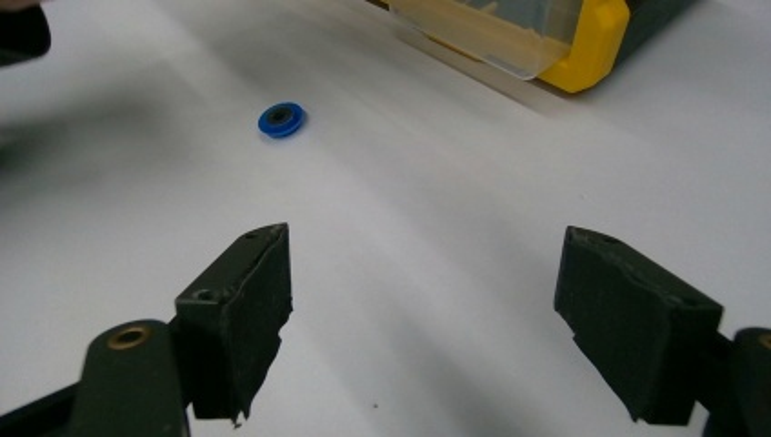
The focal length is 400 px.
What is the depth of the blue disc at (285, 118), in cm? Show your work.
True size ≈ 2.8 cm
Endpoints: (262, 130), (302, 110)
Apparent size = √((302 - 262)² + (130 - 110)²) = 45 px
Depth = focal length · true size / apparent size = 400 · 2.8 / 45 = 24.9 cm
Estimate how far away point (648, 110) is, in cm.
21.4
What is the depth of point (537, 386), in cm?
14.5
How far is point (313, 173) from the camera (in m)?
0.225
